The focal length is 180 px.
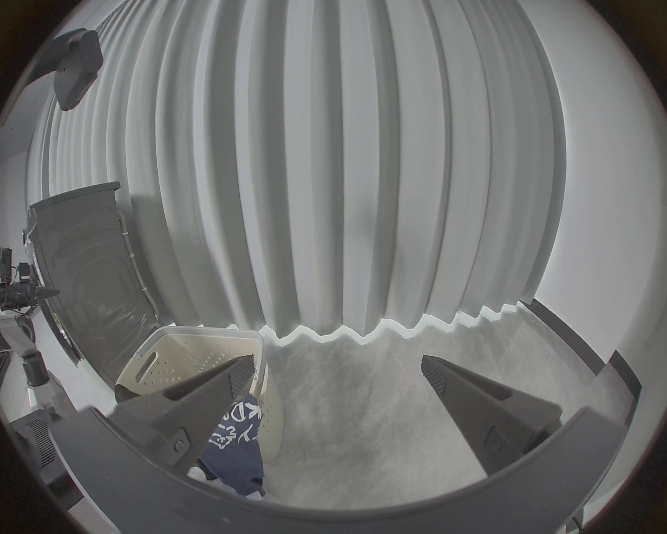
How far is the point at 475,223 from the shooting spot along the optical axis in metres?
0.624

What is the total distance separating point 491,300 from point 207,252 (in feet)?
4.997

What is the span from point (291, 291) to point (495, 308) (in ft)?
3.867

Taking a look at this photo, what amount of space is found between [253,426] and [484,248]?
1.035 m

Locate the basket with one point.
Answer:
(181,352)

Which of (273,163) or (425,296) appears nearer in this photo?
(273,163)

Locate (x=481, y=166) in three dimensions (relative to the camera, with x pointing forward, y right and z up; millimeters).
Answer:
(529, 578, 395)

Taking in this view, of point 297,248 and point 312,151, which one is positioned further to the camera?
point 297,248

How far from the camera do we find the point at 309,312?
0.806m

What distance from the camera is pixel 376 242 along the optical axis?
0.641 m

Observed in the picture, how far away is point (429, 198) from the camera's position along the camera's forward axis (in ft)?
1.960

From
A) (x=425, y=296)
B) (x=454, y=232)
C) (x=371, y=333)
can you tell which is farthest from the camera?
(x=371, y=333)

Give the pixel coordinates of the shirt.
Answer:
(237,445)

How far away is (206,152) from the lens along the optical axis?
18.56 inches

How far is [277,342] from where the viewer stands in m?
0.830

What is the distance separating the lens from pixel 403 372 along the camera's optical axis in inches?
25.67

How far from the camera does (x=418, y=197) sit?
2.024ft

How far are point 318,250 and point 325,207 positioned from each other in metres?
0.155

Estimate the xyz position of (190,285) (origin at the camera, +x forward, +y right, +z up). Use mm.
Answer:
(686, -648, -86)
